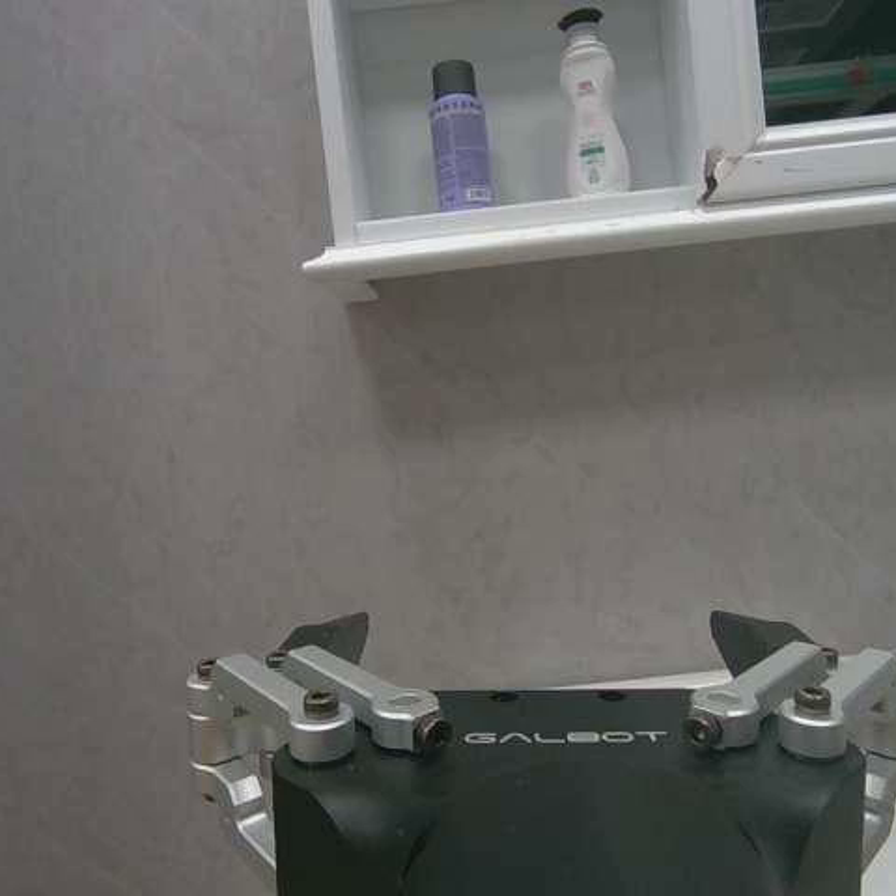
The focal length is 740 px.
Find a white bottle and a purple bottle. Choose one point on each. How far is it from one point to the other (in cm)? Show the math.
White bottle: pixel (598, 157), depth ≈ 56.1 cm
Purple bottle: pixel (456, 111), depth ≈ 56.2 cm
Offset in the image plane ≈ 11.5 cm
Depth offset = 56.2 − 56.1 = 0.1 cm
Distance = √(offset in the image plane² + depth offset²) = √(11.5² + 0.1²) = 11.5 cm
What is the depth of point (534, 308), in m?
0.65
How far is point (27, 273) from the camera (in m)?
0.66
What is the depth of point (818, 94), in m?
0.54
